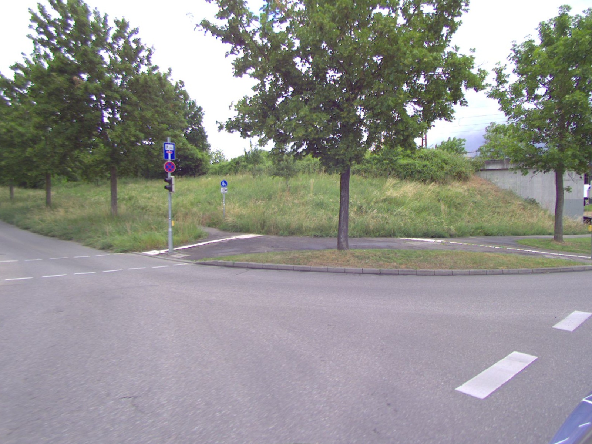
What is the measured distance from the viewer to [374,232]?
1886 centimetres

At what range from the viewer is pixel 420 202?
908 inches

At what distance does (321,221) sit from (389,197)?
688 cm

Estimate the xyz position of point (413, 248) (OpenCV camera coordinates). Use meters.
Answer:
(4.38, 0.96, 13.62)

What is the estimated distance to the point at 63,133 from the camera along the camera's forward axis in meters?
18.3

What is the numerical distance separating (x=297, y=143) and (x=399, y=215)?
42.0ft

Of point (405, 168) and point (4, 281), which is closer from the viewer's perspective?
point (4, 281)

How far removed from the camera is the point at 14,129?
24542 millimetres

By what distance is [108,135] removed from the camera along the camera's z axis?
17.8 m

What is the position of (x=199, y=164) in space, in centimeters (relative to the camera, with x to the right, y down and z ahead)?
(-1292, -750, 4928)

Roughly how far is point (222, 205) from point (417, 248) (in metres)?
15.6

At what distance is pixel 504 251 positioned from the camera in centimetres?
1309

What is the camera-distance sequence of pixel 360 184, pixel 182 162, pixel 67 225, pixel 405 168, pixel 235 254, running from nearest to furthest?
pixel 235 254 → pixel 67 225 → pixel 360 184 → pixel 405 168 → pixel 182 162

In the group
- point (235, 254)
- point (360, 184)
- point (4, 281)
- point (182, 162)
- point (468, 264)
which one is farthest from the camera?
point (182, 162)

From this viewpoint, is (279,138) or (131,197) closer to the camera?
(279,138)

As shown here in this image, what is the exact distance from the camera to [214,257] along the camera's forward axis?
1239 cm

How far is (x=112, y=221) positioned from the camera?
20.4 metres

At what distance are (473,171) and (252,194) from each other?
63.8 feet

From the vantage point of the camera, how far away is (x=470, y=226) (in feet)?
71.1

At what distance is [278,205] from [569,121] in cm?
1609

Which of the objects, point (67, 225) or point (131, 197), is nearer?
point (67, 225)

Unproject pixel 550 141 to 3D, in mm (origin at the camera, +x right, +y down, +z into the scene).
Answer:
(10938, -3342, 15642)

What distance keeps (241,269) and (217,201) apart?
16.8 m
